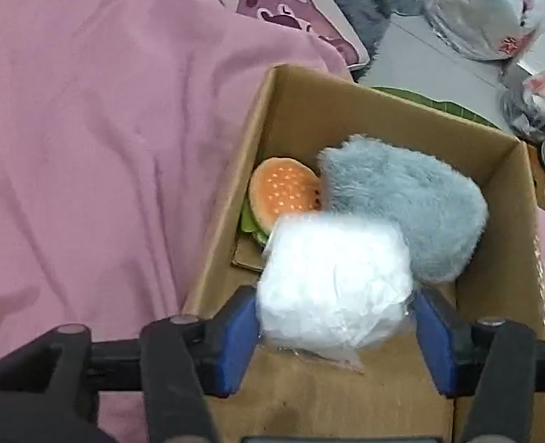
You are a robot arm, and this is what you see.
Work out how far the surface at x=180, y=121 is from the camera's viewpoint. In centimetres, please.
34.3 cm
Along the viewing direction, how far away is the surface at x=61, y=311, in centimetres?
26.3 cm
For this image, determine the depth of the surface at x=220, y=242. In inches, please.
8.5 in
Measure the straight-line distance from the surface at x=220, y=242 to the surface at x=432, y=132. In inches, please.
5.7 in
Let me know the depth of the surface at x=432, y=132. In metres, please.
0.284 m
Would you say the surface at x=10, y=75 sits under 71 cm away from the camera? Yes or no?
yes
